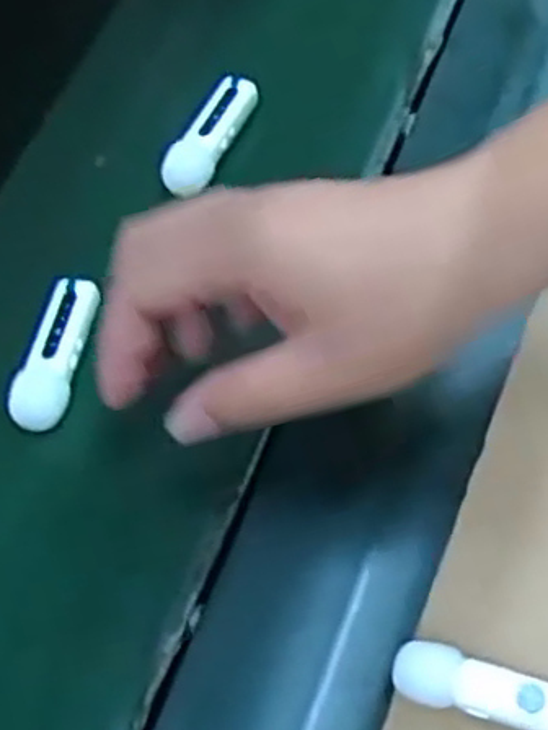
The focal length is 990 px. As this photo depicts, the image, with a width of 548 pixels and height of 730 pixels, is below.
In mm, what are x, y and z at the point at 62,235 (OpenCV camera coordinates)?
(-87, -53, 447)

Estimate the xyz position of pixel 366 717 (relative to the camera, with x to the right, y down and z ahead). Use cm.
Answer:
(3.0, 11.5, 31.1)

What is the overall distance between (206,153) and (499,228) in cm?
19.6

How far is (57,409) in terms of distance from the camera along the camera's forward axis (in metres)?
0.386

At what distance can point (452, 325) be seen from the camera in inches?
11.33

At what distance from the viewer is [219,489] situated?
13.76 inches

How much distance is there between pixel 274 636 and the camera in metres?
0.333

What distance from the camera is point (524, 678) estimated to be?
0.293 meters

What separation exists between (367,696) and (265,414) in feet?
0.330

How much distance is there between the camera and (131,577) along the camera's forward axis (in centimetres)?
34.8

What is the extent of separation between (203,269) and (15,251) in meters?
0.168

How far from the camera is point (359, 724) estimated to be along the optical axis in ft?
1.018

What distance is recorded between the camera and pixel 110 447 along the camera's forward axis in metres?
0.371

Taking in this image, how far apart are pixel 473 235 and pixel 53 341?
0.184m

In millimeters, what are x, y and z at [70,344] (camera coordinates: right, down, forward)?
(-76, -6, 399)

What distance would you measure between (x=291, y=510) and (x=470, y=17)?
0.900ft

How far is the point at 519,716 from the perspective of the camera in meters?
0.288

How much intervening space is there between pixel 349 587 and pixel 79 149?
242mm
